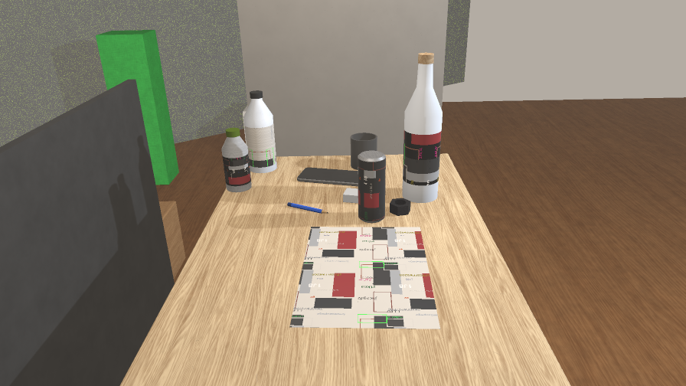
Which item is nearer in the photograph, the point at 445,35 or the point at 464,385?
the point at 464,385

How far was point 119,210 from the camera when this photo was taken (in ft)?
3.840

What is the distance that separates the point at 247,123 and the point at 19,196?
509 millimetres

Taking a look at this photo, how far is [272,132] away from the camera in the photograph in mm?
1218

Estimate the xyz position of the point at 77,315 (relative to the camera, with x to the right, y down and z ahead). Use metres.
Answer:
(-0.518, 0.240, 0.987)

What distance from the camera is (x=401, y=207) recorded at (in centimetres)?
100.9

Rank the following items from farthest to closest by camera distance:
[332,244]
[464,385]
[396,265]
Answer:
[332,244] → [396,265] → [464,385]

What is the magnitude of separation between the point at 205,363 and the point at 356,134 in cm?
74.3

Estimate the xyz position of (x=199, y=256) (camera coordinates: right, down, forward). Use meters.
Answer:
(-0.252, 0.112, 0.888)

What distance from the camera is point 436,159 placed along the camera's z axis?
1.037 meters

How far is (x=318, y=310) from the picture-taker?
2.438ft

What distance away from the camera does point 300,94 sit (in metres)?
1.462

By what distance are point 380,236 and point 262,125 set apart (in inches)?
17.06

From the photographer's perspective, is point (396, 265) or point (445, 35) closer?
point (396, 265)

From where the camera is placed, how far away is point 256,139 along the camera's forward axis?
1204mm

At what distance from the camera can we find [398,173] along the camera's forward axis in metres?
1.219

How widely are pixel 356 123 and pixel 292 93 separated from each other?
0.678 feet
